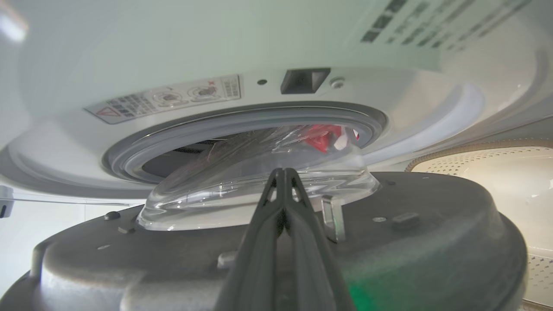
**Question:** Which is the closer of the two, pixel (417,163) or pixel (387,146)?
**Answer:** pixel (387,146)

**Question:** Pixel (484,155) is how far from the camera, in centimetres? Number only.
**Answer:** 31.5

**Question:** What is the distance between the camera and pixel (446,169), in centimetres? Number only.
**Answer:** 38.3

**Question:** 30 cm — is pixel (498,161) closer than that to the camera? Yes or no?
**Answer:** No.

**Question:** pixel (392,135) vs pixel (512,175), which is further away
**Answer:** pixel (512,175)

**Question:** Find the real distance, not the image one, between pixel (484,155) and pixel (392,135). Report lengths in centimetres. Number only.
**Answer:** 18.6

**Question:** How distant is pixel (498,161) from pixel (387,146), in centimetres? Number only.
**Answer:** 22.7

